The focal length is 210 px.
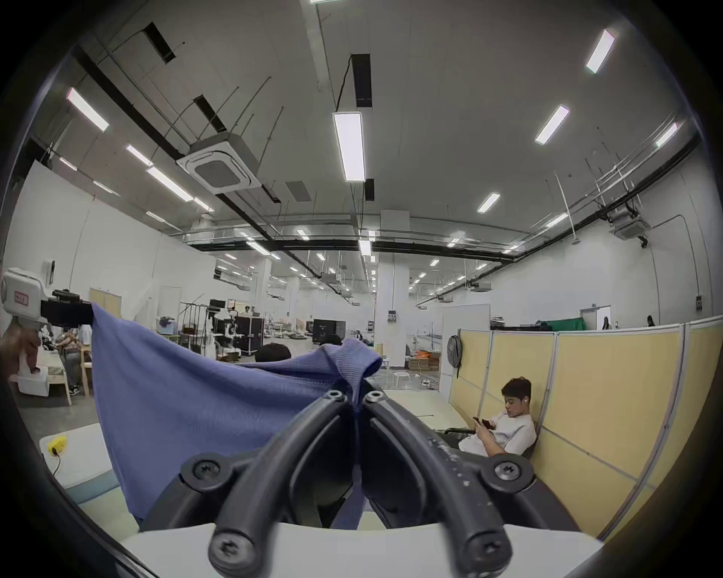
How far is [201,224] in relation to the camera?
690.5cm

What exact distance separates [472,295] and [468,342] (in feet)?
22.970

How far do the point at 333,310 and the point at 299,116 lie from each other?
6.034 m

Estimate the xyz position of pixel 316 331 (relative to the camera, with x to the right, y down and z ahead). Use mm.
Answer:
(-1614, 1495, 7380)

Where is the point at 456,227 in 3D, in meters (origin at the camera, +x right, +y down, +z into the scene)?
(3.470, -2.285, 7.106)

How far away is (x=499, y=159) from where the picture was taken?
12.567 ft

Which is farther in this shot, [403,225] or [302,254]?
[302,254]

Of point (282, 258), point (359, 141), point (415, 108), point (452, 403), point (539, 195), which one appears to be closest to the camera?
point (359, 141)

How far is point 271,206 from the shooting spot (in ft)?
22.439

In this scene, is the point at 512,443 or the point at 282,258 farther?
the point at 282,258

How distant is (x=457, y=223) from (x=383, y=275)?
11.469 ft

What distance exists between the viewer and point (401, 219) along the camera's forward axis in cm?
684.4

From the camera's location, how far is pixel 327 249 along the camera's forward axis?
6.403 meters

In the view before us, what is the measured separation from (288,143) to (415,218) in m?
4.913

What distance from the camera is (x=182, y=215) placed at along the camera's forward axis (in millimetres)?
6429

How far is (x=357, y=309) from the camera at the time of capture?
7441 mm

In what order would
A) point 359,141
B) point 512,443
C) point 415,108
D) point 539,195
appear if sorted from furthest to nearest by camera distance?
point 539,195 → point 415,108 → point 359,141 → point 512,443

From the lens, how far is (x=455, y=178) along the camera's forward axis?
16.109 feet

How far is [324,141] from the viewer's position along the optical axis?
402.9 centimetres

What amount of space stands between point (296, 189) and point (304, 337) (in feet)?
16.731

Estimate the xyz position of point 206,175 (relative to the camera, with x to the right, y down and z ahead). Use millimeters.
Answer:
(-2252, -1660, 2262)

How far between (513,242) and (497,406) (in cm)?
770.6

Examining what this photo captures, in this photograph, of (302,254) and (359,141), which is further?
(302,254)
